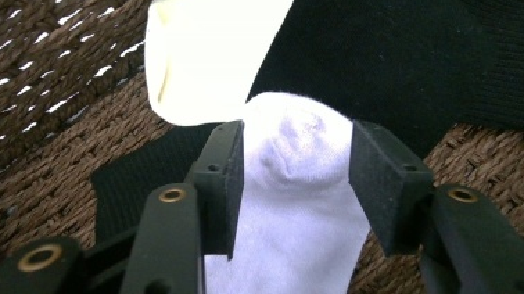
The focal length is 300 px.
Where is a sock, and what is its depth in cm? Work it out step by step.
Location: (381, 50)
Edges: (287, 14), (480, 80)
Size in the image = sqrt((480 - 287)^2 + (80 - 14)^2) = 204 px
Physical size: about 7.6 cm
Distance = focal length * physical size / size in the image = 300 * 7.6 / 204 = 11.2 cm
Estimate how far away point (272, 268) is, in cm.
13.0
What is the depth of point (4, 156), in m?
0.17
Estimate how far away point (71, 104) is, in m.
0.17
